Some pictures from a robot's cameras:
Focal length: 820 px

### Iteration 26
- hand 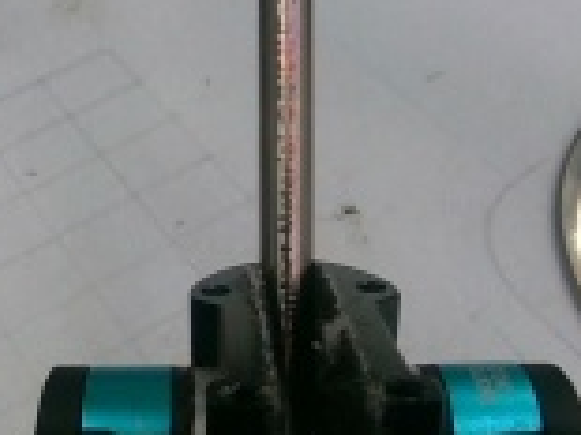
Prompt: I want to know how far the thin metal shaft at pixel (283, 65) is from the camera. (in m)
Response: 0.097 m.

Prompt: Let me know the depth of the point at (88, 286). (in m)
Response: 0.200 m.


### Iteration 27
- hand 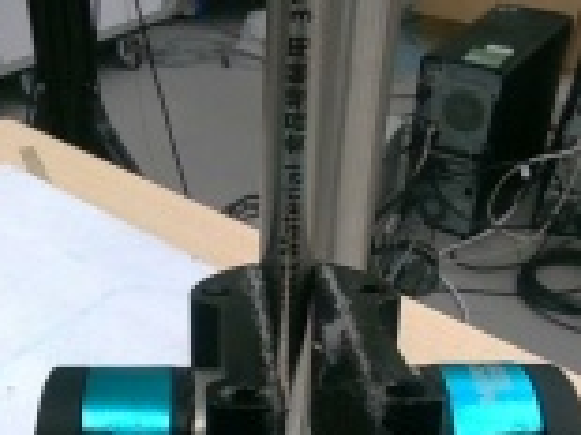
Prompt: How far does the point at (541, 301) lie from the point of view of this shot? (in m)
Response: 1.571 m.

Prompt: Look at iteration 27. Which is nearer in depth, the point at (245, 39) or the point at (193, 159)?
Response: The point at (193, 159).

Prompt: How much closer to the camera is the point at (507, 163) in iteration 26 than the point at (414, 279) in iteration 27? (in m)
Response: 1.388 m.

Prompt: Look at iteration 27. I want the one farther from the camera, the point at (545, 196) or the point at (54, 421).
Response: The point at (545, 196).

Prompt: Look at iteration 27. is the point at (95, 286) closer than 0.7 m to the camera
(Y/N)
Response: Y.

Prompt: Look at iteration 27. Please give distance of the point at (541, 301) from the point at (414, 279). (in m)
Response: 0.236 m.

